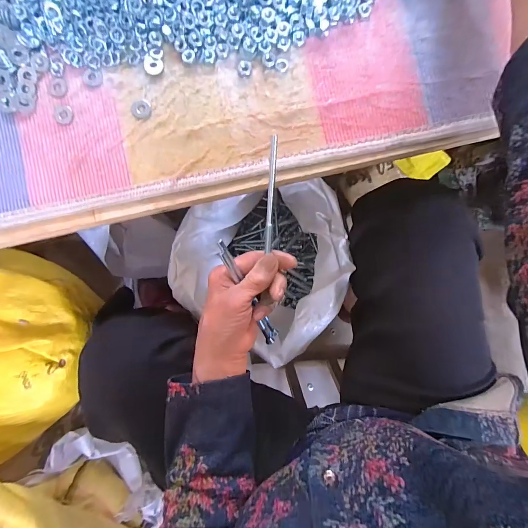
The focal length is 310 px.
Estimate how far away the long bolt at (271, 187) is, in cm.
28.9
